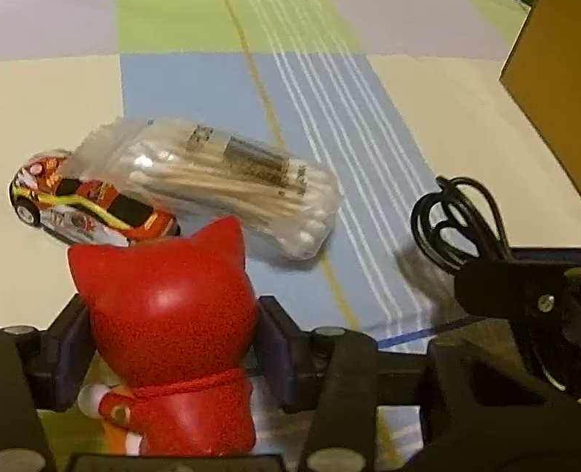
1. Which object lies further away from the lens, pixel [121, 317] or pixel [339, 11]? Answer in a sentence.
Pixel [339, 11] is further away.
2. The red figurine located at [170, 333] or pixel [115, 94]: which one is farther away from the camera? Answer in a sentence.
It's pixel [115, 94].
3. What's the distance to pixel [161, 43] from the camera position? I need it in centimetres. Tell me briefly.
27.4 cm or so.
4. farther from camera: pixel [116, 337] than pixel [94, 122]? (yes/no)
no
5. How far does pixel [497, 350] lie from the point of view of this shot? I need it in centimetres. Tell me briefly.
Roughly 21.1 cm from the viewpoint.
